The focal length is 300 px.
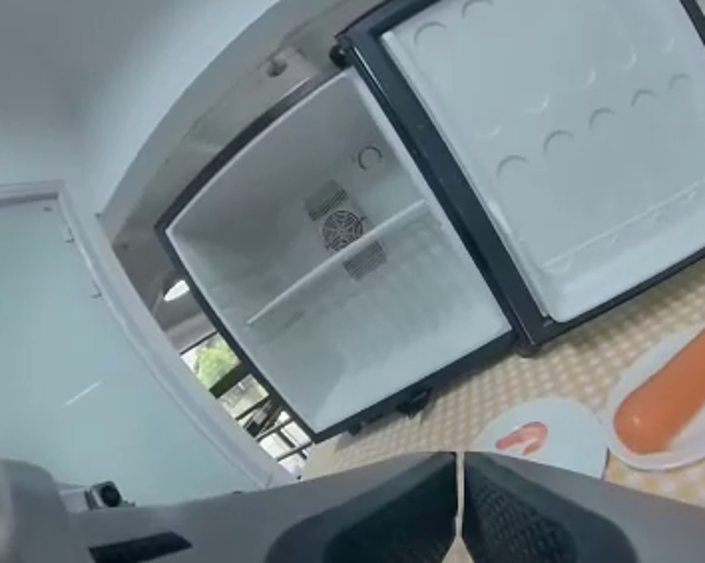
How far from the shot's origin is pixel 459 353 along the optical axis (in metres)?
0.409

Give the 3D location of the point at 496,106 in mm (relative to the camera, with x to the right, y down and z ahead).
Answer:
(141, -194, 276)

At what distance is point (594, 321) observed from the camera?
1.024 ft

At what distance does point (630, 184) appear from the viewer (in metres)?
0.234

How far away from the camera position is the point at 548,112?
25.6 cm

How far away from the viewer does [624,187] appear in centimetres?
23.8

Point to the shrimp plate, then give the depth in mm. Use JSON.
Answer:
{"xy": [572, 440], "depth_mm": 196}

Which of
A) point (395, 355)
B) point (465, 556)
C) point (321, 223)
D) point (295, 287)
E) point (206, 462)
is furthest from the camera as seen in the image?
point (206, 462)

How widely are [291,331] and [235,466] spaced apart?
4.537 feet

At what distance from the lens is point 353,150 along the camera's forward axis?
1.910ft

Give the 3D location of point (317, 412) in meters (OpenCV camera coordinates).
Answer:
(-0.072, 0.233, 0.533)

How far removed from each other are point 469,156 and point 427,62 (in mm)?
116

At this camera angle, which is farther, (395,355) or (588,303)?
(395,355)

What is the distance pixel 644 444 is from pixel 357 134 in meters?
0.599

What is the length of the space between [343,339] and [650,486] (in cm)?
62.0

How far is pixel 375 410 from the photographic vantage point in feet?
1.543

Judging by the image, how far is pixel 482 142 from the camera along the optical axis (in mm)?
291

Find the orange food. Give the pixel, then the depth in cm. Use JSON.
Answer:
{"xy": [688, 376], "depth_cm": 12.3}

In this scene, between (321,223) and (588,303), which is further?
(321,223)
